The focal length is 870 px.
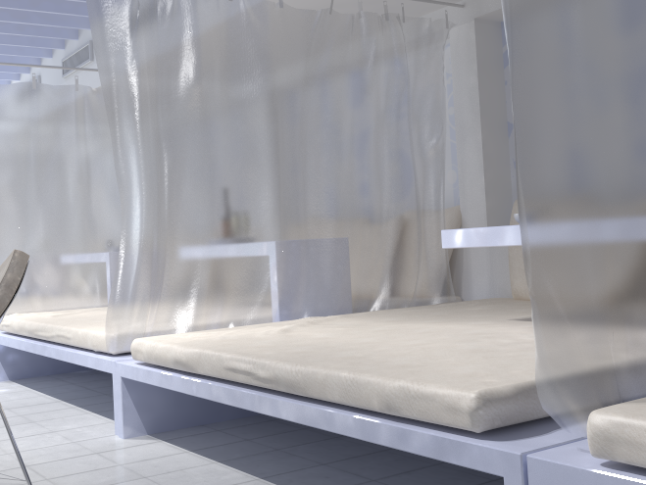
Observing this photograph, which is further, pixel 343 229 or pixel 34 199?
pixel 34 199

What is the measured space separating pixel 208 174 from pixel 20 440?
133cm

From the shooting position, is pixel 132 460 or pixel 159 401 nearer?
pixel 132 460

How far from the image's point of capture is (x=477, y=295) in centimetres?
467

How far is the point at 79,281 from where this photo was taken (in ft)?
18.7

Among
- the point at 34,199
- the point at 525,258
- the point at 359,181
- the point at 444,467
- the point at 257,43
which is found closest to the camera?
the point at 525,258

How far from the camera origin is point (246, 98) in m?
3.89

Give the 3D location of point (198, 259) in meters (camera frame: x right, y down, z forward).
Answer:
(-0.53, 0.07, 3.73)

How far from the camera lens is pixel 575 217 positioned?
181 cm

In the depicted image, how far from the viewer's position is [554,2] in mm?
1763

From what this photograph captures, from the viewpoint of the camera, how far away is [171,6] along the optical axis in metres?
3.69

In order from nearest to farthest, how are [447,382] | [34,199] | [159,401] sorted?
[447,382] < [159,401] < [34,199]

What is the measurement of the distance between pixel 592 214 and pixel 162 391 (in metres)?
2.23

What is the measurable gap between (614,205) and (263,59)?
2367 mm

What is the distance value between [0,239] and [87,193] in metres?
0.63

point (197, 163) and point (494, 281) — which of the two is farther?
point (494, 281)

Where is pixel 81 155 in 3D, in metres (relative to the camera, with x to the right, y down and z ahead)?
(-1.58, -0.57, 5.71)

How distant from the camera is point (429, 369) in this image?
2.15 metres

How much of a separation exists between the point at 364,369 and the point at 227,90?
1995 mm

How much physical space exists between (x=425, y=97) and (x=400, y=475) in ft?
7.71

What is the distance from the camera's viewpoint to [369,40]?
4.26 metres

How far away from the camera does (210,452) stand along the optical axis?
10.4 ft

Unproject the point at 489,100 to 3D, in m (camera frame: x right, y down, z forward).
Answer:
(0.89, -0.76, 4.62)
